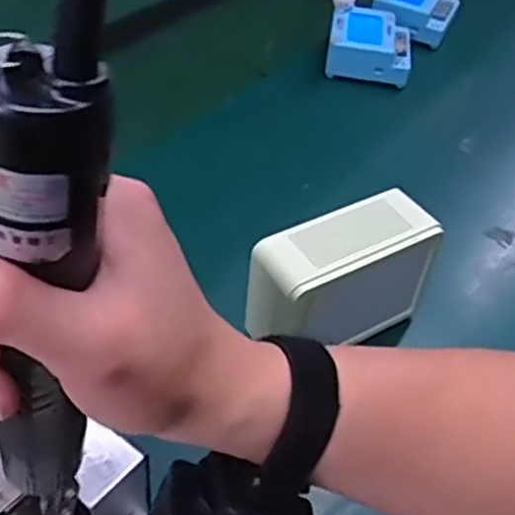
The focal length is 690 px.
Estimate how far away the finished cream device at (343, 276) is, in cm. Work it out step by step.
Endpoints: (245, 316), (442, 239)
Actual size ≈ 16.1 cm
Size in the image = sqrt((442 - 245)^2 + (316 - 239)^2) = 212 px
Depth = focal length * actual size / size in the image = 690 * 16.1 / 212 = 52.4 cm
